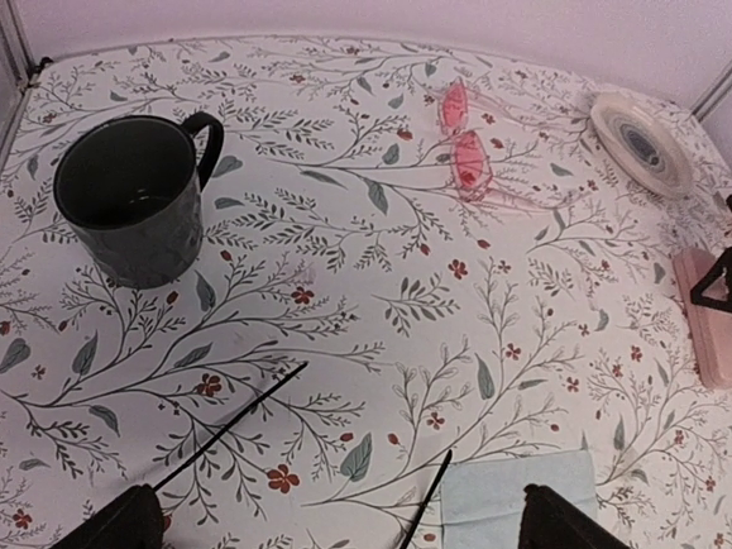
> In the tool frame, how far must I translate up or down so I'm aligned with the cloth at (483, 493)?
0.148 m down
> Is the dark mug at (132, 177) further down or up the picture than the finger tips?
up
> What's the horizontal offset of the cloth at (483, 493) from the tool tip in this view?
0.099 m to the right
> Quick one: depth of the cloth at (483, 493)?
about 0.264 m
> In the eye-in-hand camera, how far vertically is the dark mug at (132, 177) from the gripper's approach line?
0.046 m up
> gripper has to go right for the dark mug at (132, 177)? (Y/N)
N
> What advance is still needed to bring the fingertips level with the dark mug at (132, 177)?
about 0.221 m
